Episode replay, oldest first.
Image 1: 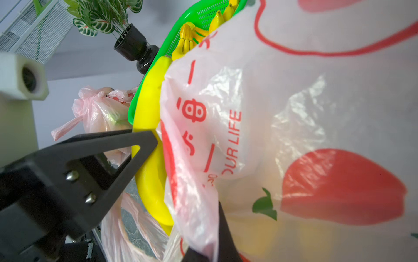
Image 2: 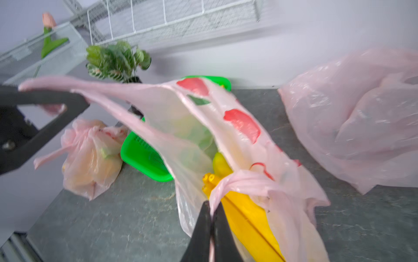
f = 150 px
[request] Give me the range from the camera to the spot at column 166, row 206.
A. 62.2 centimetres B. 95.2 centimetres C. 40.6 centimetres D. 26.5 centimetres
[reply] C
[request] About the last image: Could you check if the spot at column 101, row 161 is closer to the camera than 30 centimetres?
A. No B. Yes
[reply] A
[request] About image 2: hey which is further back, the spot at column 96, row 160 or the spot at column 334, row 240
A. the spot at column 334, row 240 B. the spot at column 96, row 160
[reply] B
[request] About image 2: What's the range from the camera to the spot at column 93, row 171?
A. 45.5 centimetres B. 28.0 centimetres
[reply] A
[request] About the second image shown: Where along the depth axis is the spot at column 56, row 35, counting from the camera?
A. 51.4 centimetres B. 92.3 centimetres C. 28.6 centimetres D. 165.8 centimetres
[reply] A
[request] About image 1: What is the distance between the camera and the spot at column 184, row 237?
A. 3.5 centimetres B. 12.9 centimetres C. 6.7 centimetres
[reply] C
